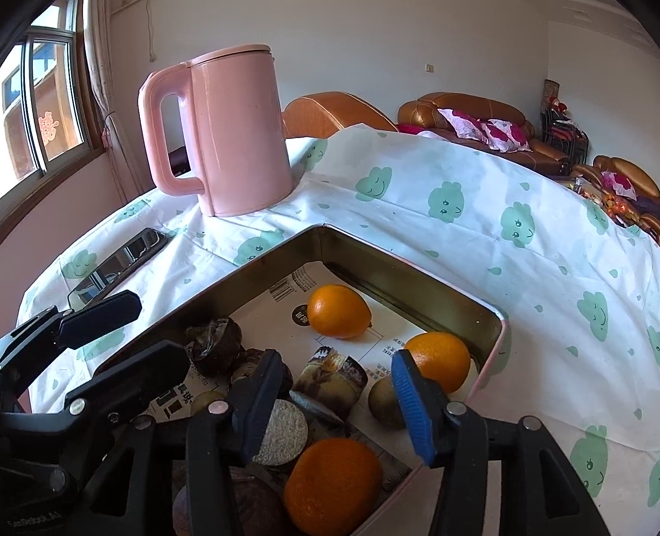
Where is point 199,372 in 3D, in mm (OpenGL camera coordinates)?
(-79, -61, -139)

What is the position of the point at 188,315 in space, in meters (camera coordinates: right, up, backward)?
(-0.089, -0.028, -0.150)

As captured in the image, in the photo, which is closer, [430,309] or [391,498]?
[391,498]

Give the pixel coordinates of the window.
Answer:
[39,117]

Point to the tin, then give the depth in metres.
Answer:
(419, 292), 0.164 metres

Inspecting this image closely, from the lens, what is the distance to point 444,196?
300 mm

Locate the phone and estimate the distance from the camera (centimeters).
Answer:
(117,265), 25.5 centimeters

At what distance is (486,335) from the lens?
0.132 metres

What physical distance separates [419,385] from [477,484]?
0.045 m

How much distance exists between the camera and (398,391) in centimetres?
9.9

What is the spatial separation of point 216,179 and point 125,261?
0.502 feet

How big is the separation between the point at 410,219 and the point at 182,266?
249 mm

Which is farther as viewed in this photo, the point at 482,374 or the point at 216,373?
the point at 216,373

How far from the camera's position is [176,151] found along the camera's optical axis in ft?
5.208

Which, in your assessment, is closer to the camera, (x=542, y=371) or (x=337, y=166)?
(x=542, y=371)

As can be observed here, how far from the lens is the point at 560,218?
8.93 inches

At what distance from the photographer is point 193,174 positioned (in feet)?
0.998

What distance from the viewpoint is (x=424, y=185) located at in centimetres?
31.0

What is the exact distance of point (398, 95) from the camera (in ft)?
7.094

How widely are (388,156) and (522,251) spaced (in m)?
0.209
